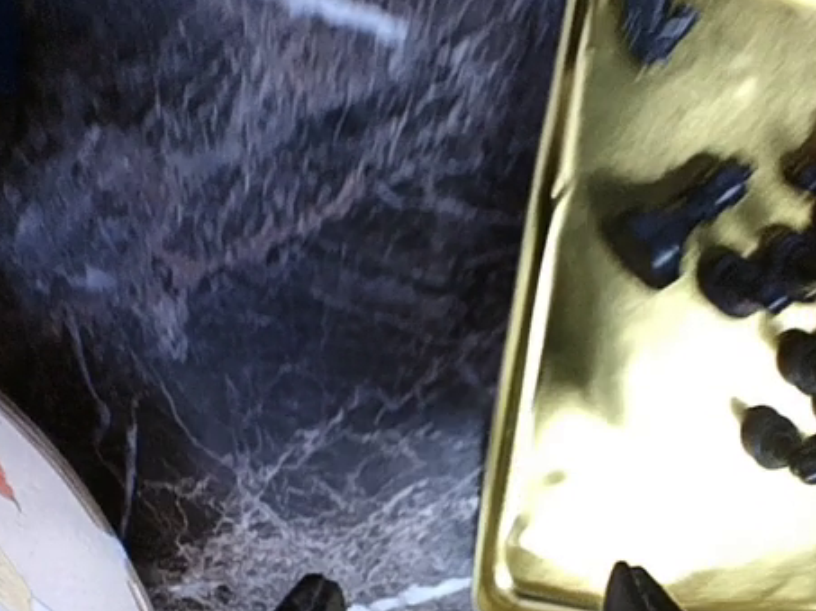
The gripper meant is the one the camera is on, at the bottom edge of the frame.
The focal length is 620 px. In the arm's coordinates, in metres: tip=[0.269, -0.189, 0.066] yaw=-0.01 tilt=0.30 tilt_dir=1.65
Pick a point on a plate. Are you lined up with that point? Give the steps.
Plate: at (27, 608)
Where the gripper would land: (480, 489)
Error right in the image ~ -0.151 m
Error up in the image ~ -0.062 m
Image right, in the arm's axes = (cos(yaw), sin(yaw)) = (cos(-0.01), sin(-0.01)) = (1.000, -0.010)
Image up, in the arm's axes = (-sin(yaw), cos(yaw)) = (0.010, 1.000)
Move = error right * image right + error up * image up = -0.151 * (1.000, -0.010) + (-0.062) * (0.010, 1.000) = (-0.152, -0.060) m
Goal = tip + move = (0.269, -0.189) + (-0.152, -0.060) = (0.117, -0.249) m
Distance to move = sqrt((-0.152)**2 + (-0.060)**2) = 0.163 m
Lined up (within 0.02 m)? 0.163 >= 0.02, so no
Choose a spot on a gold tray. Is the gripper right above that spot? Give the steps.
Gold tray: at (618, 460)
Where the gripper would land: (480, 489)
Error right in the image ~ 0.033 m
Error up in the image ~ 0.003 m
Image right, in the arm's axes = (cos(yaw), sin(yaw)) = (cos(-0.01), sin(-0.01)) = (1.000, -0.010)
Image up, in the arm's axes = (-sin(yaw), cos(yaw)) = (0.010, 1.000)
Move = error right * image right + error up * image up = 0.033 * (1.000, -0.010) + 0.003 * (0.010, 1.000) = (0.033, 0.003) m
Goal = tip + move = (0.269, -0.189) + (0.033, 0.003) = (0.302, -0.186) m
Distance to move = sqrt(0.033**2 + 0.003**2) = 0.033 m
Lined up (within 0.02 m)? 0.033 >= 0.02, so no
